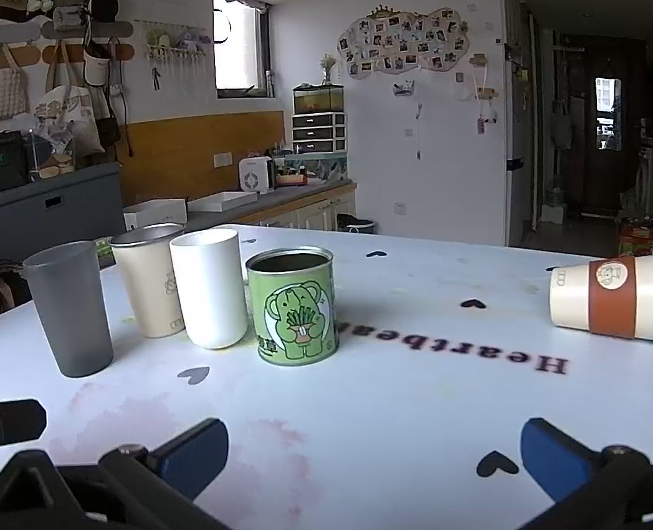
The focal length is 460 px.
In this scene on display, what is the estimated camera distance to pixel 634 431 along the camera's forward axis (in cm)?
23.4

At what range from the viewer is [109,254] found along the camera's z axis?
1.669 meters

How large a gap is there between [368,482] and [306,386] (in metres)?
0.114

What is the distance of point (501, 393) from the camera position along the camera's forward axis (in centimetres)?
29.9

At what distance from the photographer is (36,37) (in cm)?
166.6

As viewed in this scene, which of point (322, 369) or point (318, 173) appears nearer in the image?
point (322, 369)

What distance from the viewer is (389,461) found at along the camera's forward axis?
0.810 ft

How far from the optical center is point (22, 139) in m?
1.456

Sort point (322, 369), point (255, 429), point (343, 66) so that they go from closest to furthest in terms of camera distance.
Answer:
point (255, 429), point (322, 369), point (343, 66)

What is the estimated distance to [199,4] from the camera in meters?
2.498

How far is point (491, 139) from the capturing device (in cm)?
261.9

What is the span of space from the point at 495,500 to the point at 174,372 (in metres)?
0.273

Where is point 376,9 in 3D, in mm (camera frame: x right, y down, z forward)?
(287, -1716, 2747)

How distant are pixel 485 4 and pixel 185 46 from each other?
1.802 metres

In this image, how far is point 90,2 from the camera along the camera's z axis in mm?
1821

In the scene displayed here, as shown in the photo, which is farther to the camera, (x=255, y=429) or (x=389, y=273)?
(x=389, y=273)

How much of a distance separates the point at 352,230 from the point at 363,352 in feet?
8.733

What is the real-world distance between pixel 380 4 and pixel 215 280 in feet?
9.682

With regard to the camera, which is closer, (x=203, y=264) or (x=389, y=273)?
(x=203, y=264)

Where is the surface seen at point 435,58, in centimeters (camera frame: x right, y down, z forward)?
(65.0, -131.1, 265.1)

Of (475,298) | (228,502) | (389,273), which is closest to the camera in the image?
(228,502)

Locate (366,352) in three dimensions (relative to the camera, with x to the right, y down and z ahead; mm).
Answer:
(32, 73, 379)

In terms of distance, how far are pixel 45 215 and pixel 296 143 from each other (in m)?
1.914
